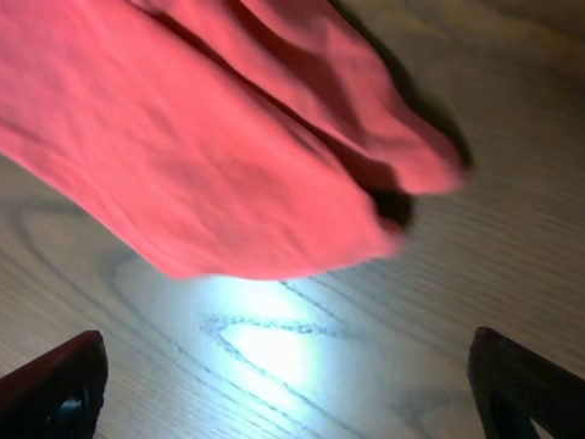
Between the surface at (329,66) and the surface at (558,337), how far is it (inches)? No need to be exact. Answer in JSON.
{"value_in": 8}

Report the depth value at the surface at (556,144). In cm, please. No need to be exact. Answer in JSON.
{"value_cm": 21}

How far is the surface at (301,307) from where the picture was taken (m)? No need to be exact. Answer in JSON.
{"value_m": 0.26}

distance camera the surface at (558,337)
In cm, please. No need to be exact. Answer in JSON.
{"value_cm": 22}

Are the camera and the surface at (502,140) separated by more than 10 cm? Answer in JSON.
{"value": true}

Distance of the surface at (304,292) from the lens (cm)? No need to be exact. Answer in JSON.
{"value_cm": 26}

